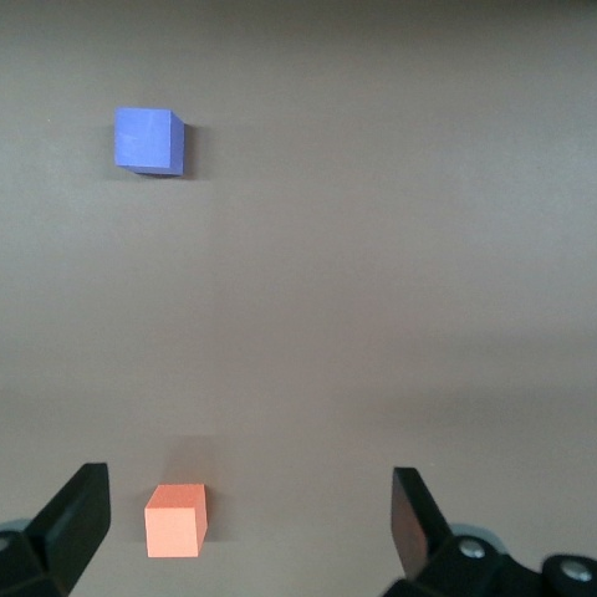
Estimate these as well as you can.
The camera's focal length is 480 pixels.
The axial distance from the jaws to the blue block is 37.0 centimeters.
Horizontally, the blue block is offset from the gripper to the left.
